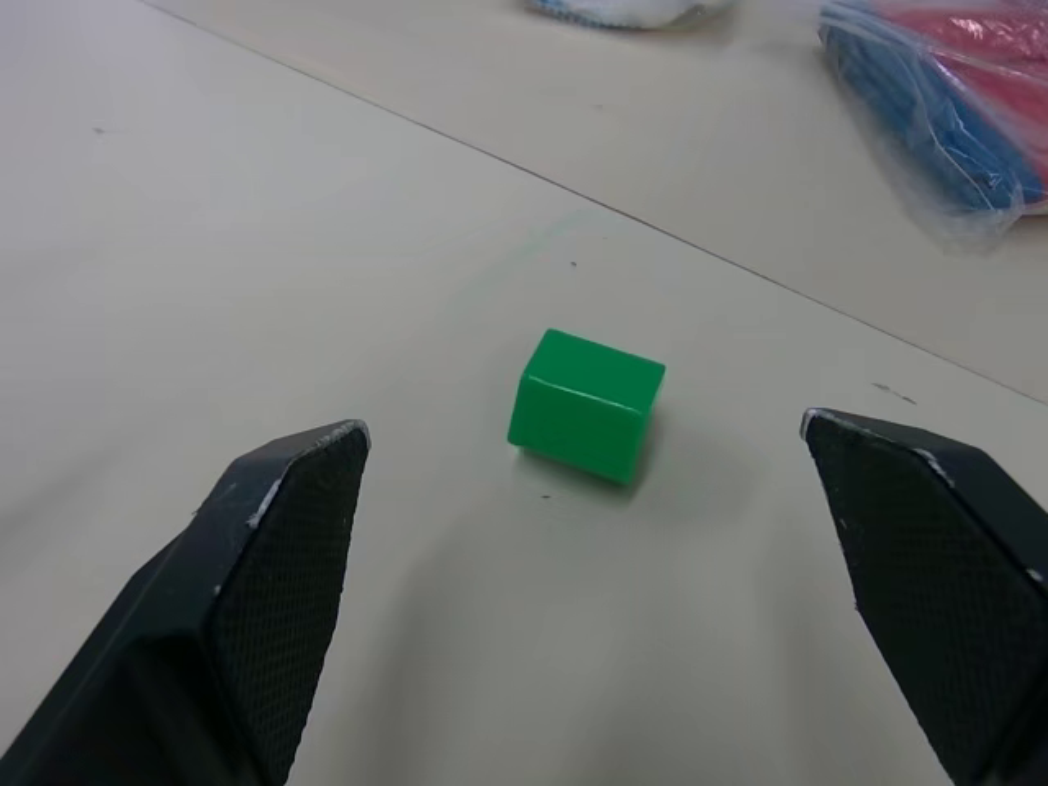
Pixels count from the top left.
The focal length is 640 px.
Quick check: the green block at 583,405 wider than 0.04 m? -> no
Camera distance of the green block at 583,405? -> 13.6 cm
